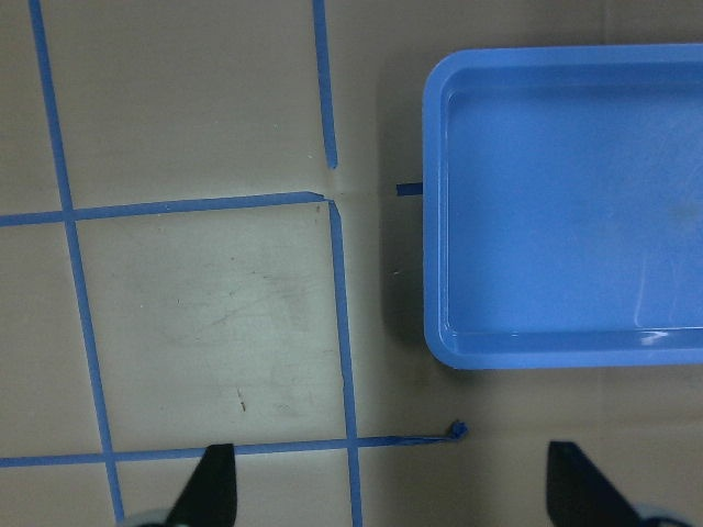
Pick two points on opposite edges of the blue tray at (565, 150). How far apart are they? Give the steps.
Actual size ≈ 26.4 cm
Edges: (562, 47), (564, 365)
Apparent size = √((564 − 562)² + (365 − 47)²) = 318 px
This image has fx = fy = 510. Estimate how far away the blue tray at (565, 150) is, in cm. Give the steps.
Depth = focal length × actual size / apparent size = 510 × 26.4 / 318 = 42.3 cm
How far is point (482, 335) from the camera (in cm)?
46.9
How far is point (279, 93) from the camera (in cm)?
43.9
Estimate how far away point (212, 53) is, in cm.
43.4
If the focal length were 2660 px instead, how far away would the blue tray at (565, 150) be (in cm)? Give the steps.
Depth = focal length × actual size / apparent size = 2660 × 26.4 / 318 = 220.8 cm
